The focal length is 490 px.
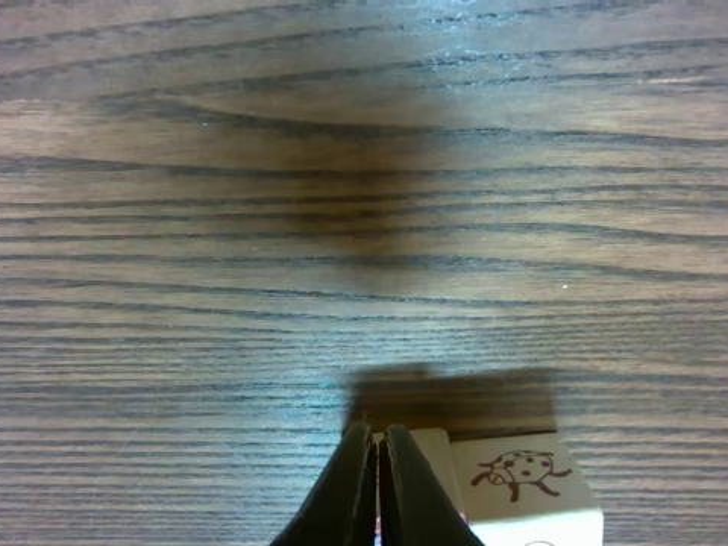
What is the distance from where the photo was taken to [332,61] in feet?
0.354

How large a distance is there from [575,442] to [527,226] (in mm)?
64

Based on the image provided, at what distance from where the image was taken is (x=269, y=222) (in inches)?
4.69

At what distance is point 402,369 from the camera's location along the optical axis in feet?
0.427

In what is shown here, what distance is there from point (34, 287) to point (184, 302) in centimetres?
3.8

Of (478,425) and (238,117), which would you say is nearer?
(238,117)

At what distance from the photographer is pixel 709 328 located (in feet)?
0.408

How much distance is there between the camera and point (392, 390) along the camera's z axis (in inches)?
5.20

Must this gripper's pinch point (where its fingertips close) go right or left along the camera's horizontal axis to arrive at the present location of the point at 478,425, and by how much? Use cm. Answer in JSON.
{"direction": "right", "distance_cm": 3.0}

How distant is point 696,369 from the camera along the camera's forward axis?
0.420 feet

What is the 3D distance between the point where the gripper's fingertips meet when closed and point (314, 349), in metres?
0.040

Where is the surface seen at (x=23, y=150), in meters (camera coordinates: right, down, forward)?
(-0.080, -0.029, 0.116)

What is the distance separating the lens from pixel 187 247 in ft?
0.399

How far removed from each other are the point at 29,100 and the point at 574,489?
154 millimetres

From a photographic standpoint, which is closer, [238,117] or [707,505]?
[238,117]

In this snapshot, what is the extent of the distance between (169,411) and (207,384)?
0.014 meters

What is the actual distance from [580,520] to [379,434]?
5.3 cm

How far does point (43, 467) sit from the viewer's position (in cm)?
14.3

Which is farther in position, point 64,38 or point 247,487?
point 247,487

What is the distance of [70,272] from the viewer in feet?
0.408

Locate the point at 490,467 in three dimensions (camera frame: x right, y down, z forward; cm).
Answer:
(3.2, 4.9, 12.3)

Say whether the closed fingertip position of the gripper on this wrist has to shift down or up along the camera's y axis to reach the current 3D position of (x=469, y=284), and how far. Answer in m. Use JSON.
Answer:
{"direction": "up", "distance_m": 0.032}

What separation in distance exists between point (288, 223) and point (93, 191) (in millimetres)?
47

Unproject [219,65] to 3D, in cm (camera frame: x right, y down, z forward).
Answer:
(-3.2, -4.6, 10.9)

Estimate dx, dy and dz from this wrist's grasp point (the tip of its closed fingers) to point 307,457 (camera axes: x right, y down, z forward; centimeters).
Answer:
(-1.8, 1.8, 4.5)
